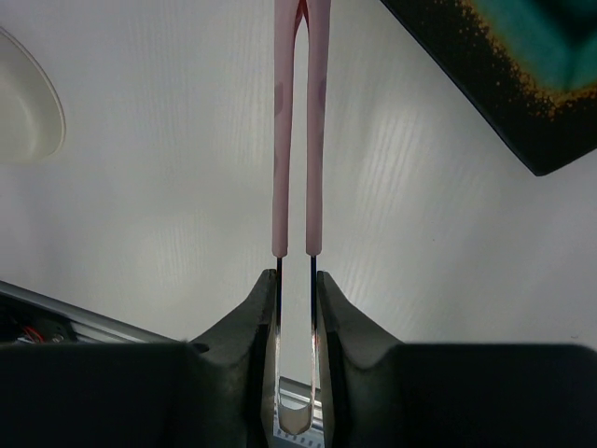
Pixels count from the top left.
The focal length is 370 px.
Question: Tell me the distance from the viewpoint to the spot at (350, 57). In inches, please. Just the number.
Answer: 7.8

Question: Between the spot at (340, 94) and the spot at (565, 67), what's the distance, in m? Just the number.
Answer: 0.109

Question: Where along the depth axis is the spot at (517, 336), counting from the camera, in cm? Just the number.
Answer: 28.6

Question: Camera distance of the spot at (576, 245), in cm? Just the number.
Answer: 22.7

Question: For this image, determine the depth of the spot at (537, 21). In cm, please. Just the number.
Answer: 15.9

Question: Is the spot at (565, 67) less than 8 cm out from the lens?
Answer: no

